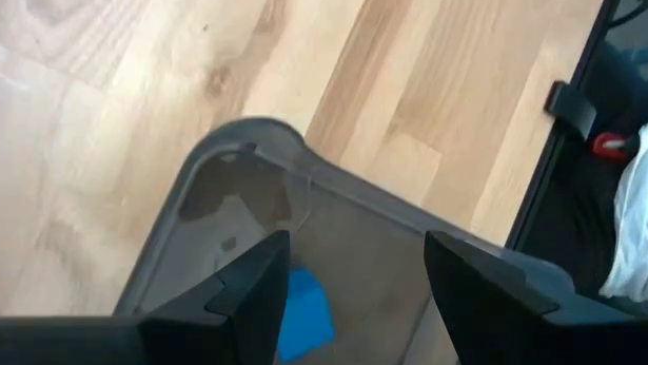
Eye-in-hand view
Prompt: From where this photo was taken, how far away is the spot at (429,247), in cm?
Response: 9.8 centimetres

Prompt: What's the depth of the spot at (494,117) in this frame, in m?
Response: 0.246 metres

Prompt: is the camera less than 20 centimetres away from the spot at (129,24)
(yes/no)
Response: yes

